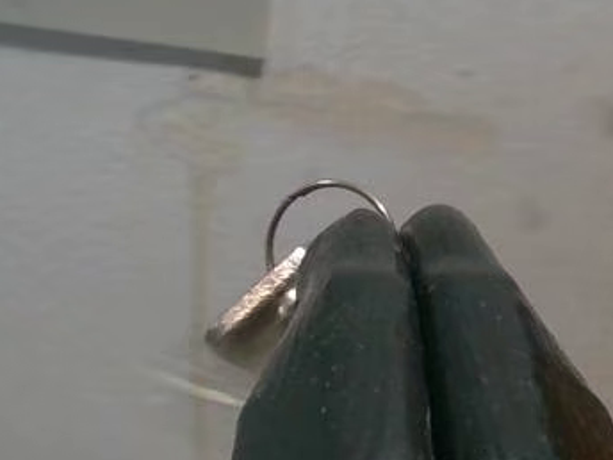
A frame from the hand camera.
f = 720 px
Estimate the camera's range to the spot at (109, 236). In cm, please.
Roughly 42 cm.
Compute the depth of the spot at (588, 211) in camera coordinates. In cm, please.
It's about 36 cm away.
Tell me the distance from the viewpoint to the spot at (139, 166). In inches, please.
Looks like 15 in.
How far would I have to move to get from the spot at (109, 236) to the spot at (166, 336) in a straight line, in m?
0.07 m or so.
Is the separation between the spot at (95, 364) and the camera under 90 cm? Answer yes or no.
Yes.
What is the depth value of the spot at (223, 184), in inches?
I'd estimate 15 in.
